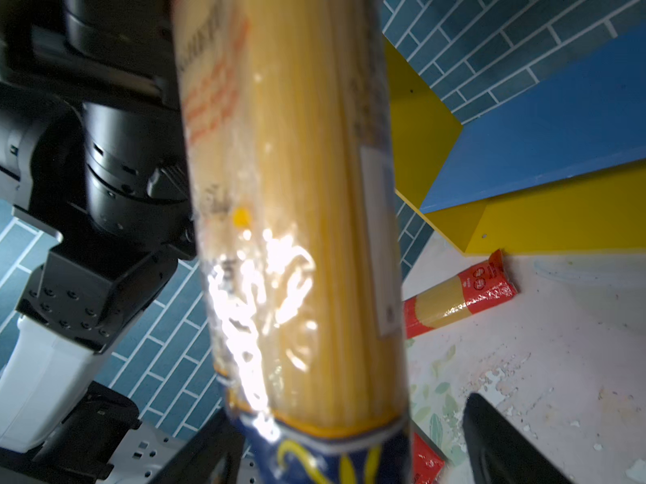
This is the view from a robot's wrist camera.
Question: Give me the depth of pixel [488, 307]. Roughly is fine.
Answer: 41 cm

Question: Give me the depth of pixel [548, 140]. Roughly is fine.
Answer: 31 cm

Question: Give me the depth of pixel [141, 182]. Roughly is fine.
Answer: 15 cm

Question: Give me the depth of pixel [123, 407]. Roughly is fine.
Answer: 34 cm

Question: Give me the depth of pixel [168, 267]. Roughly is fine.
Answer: 22 cm

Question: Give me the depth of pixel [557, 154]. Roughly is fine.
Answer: 28 cm

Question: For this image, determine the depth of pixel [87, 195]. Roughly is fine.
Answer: 16 cm

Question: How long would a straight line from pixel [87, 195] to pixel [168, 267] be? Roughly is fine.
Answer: 7 cm

